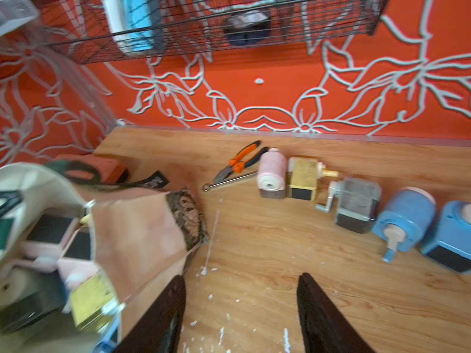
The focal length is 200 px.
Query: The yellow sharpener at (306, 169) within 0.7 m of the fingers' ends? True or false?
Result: True
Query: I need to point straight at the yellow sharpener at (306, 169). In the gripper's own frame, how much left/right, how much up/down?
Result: Right by 0.132 m; down by 0.094 m
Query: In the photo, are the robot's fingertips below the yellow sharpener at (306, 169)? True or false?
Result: True
